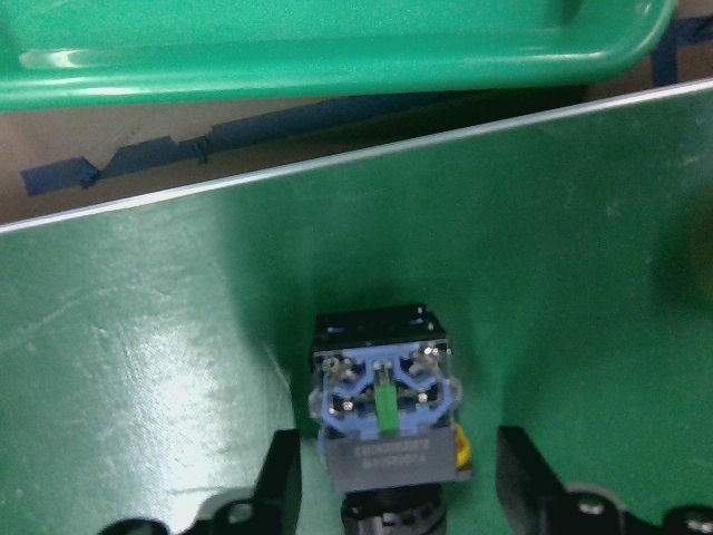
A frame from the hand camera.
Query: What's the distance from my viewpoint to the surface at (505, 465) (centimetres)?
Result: ~14.3 cm.
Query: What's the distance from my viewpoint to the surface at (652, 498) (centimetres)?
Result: ~16.4 cm.
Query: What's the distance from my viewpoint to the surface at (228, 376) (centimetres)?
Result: ~14.9 cm.
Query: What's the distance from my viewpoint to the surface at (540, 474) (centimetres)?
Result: ~12.4 cm.
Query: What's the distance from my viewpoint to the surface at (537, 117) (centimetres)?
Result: ~13.5 cm.
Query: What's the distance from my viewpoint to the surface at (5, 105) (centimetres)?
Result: ~16.5 cm.
